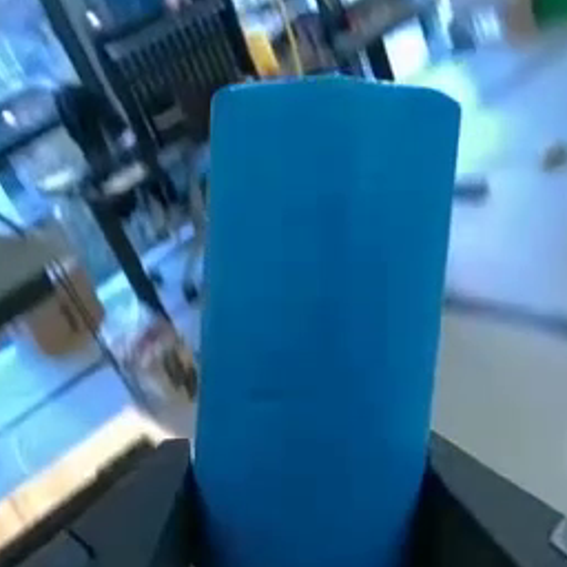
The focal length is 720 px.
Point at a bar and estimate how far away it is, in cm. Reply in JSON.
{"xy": [326, 275], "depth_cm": 8.0}
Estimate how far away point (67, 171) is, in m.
2.87
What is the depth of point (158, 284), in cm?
365.8
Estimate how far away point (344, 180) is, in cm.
7.9
